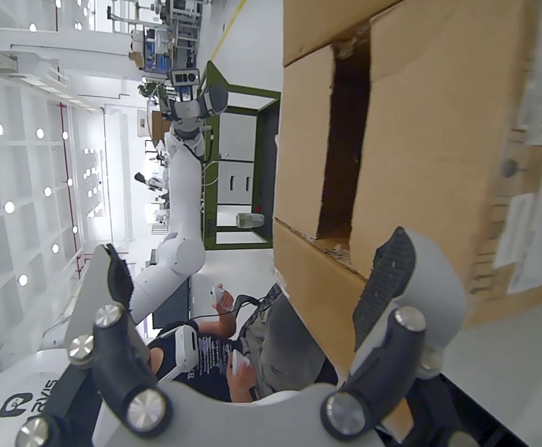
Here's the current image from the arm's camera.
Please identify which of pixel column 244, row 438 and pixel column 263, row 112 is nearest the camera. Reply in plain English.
It's pixel column 244, row 438.

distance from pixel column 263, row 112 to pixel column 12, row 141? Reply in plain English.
Estimated: 6.18 m.

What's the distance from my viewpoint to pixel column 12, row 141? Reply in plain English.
Roughly 4.68 m.

